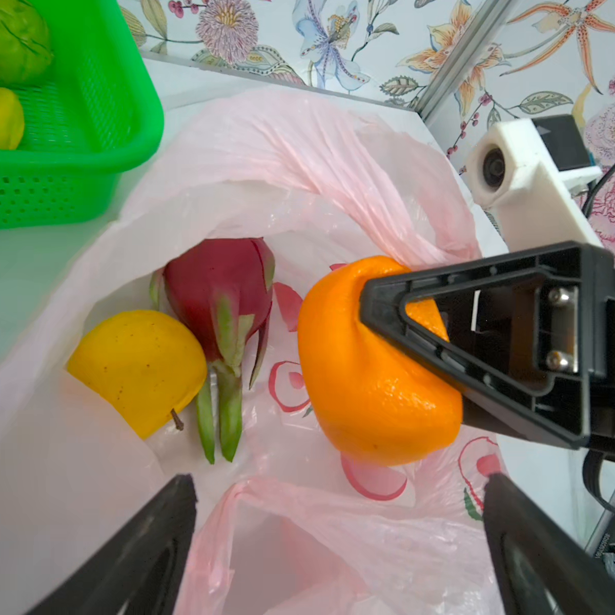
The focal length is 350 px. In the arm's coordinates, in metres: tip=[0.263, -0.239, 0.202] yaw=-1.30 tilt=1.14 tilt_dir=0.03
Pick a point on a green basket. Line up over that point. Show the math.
Green basket: at (94, 116)
Spot straight below the gripper: (208, 536)
Error right in the image ~ -0.172 m
Error up in the image ~ 0.307 m
Image right, in the arm's axes = (cos(yaw), sin(yaw)) = (cos(-1.30), sin(-1.30)) = (0.267, -0.964)
Image up, in the arm's axes = (-sin(yaw), cos(yaw)) = (0.964, 0.267)
Move = error right * image right + error up * image up = -0.172 * (0.267, -0.964) + 0.307 * (0.964, 0.267) = (0.250, 0.248) m
Goal = tip + move = (0.263, -0.239) + (0.250, 0.248) = (0.513, 0.009) m
Distance to move = sqrt(0.250**2 + 0.248**2) = 0.352 m
Lined up already (within 0.02 m)? 0.352 >= 0.02, so no
